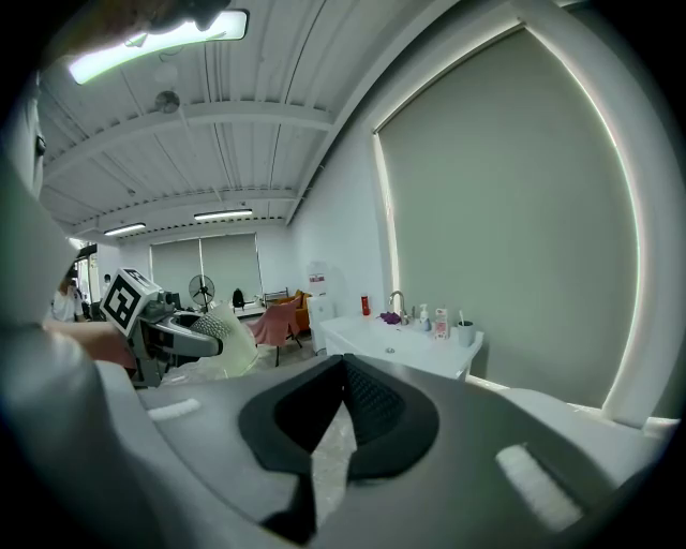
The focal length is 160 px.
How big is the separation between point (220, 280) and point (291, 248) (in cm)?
232.8

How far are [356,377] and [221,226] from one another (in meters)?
5.448

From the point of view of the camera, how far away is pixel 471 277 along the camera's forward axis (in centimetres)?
82.3

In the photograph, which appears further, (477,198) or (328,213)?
(328,213)

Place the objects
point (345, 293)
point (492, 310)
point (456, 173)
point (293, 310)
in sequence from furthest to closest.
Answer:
point (293, 310) → point (345, 293) → point (456, 173) → point (492, 310)

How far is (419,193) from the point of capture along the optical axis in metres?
1.070

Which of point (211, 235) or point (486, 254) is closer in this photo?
point (486, 254)

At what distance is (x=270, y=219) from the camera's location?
180.74 inches

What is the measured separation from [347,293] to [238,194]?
2890mm

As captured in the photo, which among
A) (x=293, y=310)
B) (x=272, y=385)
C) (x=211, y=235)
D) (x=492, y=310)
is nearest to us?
(x=272, y=385)

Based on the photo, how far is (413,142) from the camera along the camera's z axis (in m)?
1.001

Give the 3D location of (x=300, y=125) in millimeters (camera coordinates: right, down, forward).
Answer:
(-432, -1530, 1302)

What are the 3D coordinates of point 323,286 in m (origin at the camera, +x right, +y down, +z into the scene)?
(-0.264, 0.173, 2.188)

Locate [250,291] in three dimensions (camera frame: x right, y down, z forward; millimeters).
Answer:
(-2771, 511, 4481)

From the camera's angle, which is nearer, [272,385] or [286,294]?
[272,385]

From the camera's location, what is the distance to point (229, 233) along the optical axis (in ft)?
13.435

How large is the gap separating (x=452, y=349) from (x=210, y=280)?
529.1 cm

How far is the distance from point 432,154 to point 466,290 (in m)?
0.941

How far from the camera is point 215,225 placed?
3.910 metres

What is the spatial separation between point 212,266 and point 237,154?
3482 millimetres

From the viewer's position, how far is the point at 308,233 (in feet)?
10.473

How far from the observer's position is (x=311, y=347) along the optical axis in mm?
2455

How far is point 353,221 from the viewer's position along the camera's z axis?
1642 mm
